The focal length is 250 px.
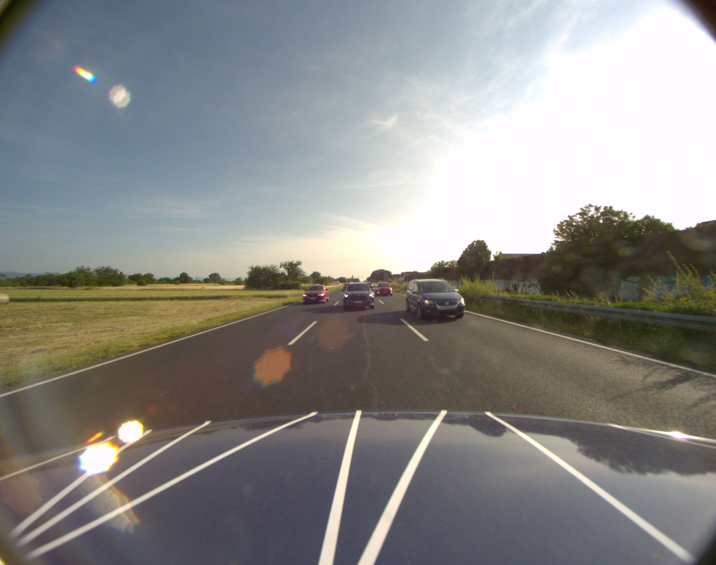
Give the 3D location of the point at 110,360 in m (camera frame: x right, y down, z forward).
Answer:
(-5.98, 1.81, 6.05)

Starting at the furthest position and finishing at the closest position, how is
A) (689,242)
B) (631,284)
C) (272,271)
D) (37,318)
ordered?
(272,271)
(631,284)
(689,242)
(37,318)

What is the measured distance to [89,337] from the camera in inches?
475

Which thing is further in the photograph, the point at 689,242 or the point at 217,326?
the point at 689,242

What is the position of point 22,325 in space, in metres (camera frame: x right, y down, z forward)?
(-20.84, 2.50, 15.55)

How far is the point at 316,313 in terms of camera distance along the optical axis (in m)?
14.6

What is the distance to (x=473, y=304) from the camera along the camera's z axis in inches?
585

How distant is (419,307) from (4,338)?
19.6 m

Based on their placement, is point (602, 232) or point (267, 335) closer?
point (267, 335)

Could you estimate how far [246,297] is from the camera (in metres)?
37.9

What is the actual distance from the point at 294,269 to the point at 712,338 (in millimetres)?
70030

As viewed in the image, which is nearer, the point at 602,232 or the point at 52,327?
the point at 52,327

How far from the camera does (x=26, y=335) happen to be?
40.6 feet

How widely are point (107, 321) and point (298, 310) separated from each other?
13062 mm

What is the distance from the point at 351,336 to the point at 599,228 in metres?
32.0

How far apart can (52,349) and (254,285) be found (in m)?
65.6

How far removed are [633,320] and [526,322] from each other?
9.74 feet

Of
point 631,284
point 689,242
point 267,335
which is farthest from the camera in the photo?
point 631,284

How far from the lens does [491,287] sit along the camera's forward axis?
14.4 m

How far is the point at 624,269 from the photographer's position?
25.4m

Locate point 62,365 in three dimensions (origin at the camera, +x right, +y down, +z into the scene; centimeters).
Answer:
(-682, 185, 578)

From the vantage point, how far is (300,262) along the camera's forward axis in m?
73.3

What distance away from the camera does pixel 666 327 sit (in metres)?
5.51
